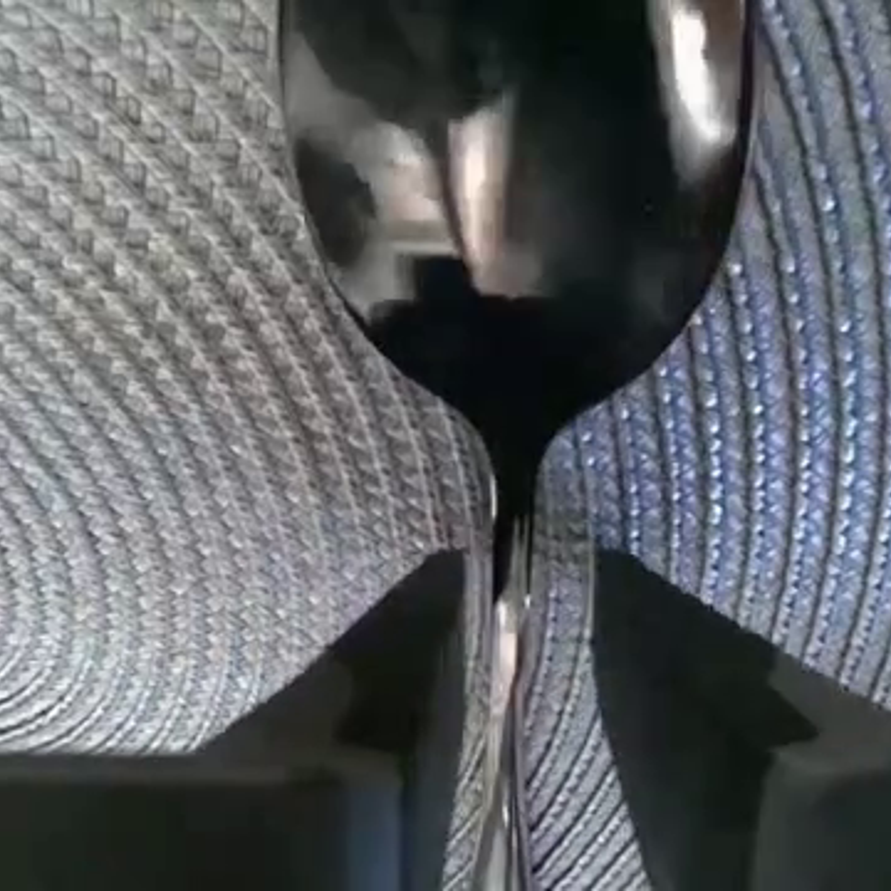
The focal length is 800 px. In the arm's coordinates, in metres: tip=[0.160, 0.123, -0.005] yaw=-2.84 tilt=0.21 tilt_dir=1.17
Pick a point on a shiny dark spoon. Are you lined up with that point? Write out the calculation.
Shiny dark spoon: pixel (513, 199)
Going straight down, the gripper lands at: (535, 584)
Error right in the image ≈ -0.005 m
Error up in the image ≈ 0.051 m
Image right, in the arm's axes = (cos(yaw), sin(yaw)) = (cos(-2.84), sin(-2.84)) = (-0.955, -0.297)
Image up, in the arm's axes = (-sin(yaw), cos(yaw)) = (0.297, -0.955)
Move = error right × image right + error up × image up = -0.005 × (-0.955, -0.297) + 0.051 × (0.297, -0.955) = (0.020, -0.047) m
New position = tip + move = (0.160, 0.123) + (0.020, -0.047) = (0.180, 0.076) m
Distance to move = √(0.020² + (-0.047)²) = 0.051 m
Lined up (within 0.02 m)? 0.051 ≥ 0.02, so no
